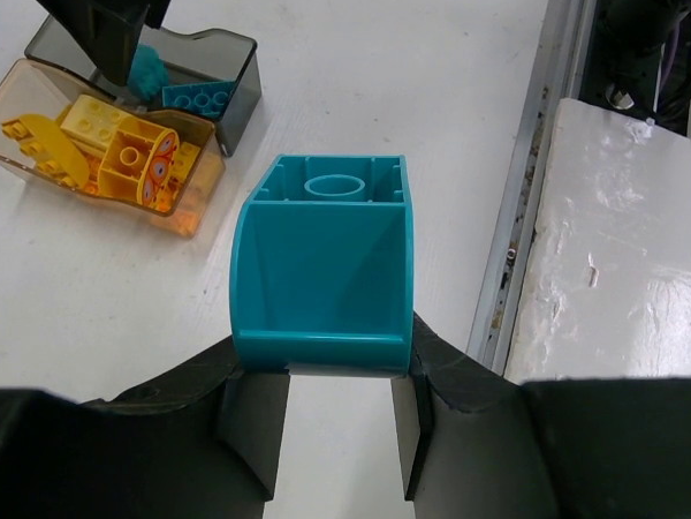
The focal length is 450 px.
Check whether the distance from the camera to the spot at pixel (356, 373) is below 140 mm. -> yep
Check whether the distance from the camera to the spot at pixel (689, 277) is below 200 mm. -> nope
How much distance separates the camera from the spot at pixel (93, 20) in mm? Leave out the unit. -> 270
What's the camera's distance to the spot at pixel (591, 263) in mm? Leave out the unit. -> 388
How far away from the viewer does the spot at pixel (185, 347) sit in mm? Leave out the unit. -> 351
